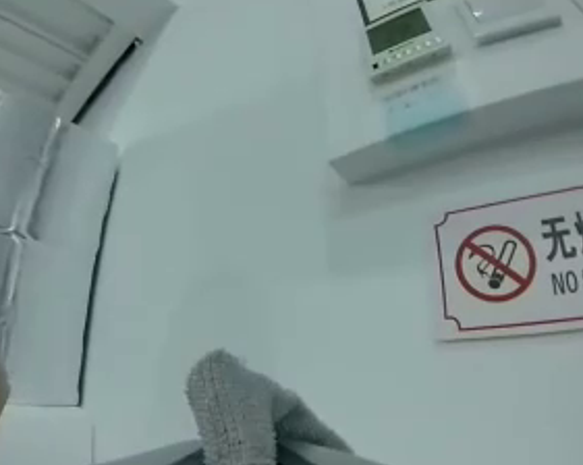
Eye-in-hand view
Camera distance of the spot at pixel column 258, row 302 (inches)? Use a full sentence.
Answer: In camera coordinates, the spot at pixel column 258, row 302 has a depth of 14.3 inches.
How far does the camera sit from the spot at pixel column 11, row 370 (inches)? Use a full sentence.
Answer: The spot at pixel column 11, row 370 is at a depth of 16.7 inches.
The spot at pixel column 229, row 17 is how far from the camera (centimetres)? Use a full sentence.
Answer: The spot at pixel column 229, row 17 sits 74.9 centimetres from the camera.
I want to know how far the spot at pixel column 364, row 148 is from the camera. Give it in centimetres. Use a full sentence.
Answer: In this image, the depth of the spot at pixel column 364, row 148 is roughly 30.8 centimetres.
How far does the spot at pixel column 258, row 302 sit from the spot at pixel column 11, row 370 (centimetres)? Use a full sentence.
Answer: As the crow flies, the spot at pixel column 11, row 370 to the spot at pixel column 258, row 302 is 53.6 centimetres.
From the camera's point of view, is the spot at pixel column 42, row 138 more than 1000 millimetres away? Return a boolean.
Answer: False
